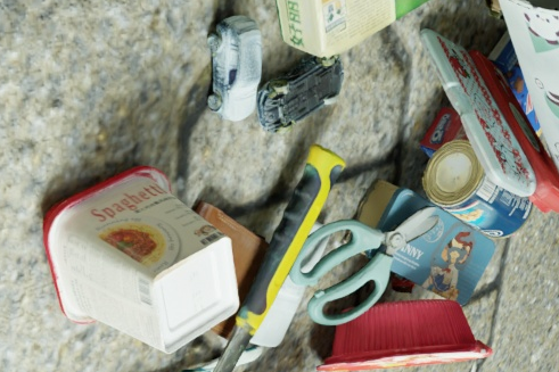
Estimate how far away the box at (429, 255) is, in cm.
113.8
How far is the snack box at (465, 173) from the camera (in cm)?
121.9
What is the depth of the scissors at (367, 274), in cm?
106.3
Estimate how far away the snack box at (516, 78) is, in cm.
124.7
